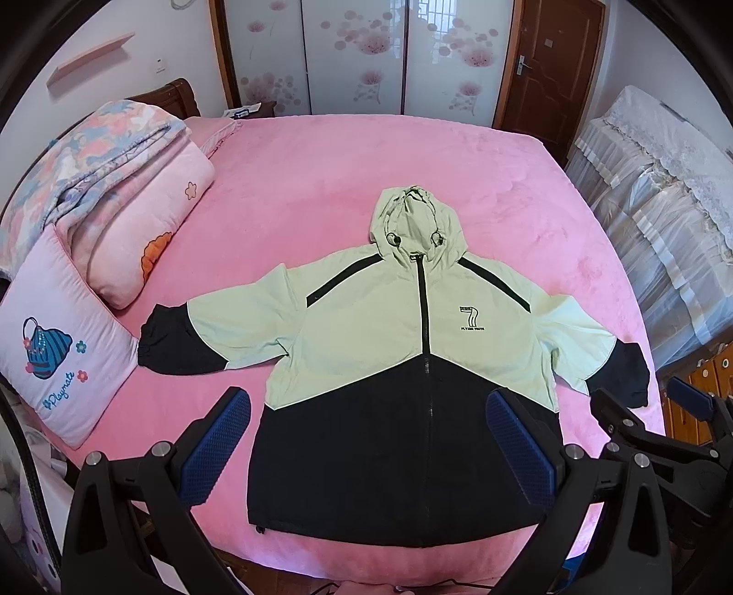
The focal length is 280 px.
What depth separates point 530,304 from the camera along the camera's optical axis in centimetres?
55.5

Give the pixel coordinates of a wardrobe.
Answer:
[357,56]

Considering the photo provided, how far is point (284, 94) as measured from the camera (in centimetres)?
163.7

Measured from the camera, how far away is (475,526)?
337 millimetres

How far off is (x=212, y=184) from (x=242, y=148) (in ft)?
1.034

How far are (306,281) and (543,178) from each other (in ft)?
3.369

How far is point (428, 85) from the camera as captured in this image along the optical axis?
58.38 inches

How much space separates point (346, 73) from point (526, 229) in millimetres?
1739

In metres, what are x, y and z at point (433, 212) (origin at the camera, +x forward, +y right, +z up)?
(0.696, 0.178, 0.257)

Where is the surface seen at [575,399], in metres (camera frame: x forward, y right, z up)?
(0.446, 0.438, -0.186)

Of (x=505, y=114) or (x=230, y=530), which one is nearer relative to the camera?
(x=230, y=530)

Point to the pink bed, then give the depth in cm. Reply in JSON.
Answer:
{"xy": [343, 183], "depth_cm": 83.8}

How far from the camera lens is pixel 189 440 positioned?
2.84 inches

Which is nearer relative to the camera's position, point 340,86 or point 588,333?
point 588,333

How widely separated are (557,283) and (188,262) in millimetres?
989

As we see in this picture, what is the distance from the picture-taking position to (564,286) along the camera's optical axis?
600 millimetres

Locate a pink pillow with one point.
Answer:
[51, 353]

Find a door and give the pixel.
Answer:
(550, 65)

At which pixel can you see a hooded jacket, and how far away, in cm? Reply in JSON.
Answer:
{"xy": [389, 339], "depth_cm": 52.8}

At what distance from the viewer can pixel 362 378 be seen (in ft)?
1.589

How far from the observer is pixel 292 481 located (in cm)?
38.5

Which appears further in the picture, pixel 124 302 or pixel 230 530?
pixel 124 302
